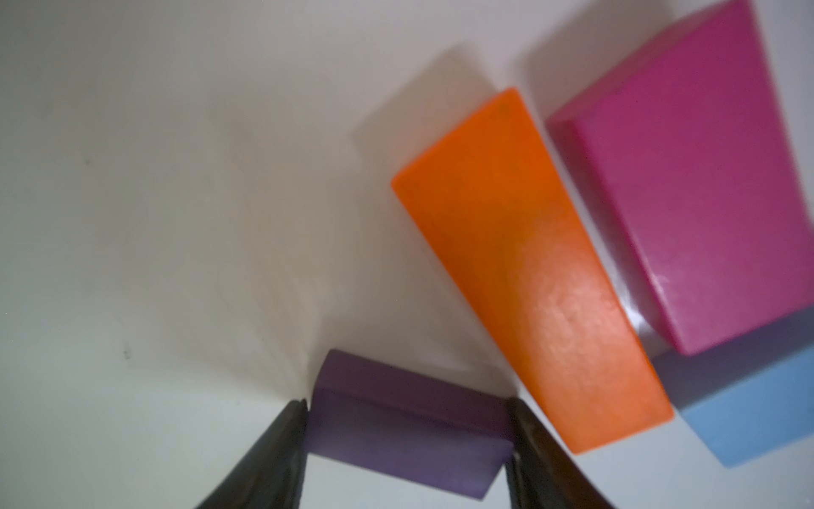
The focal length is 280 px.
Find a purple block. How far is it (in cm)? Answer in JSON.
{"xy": [416, 428], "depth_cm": 7.9}
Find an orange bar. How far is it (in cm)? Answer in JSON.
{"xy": [481, 193], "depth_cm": 5.5}
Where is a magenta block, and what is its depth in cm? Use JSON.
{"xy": [671, 144], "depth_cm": 5.0}
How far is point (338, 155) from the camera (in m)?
0.07
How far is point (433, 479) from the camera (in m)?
0.09
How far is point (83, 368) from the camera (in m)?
0.10
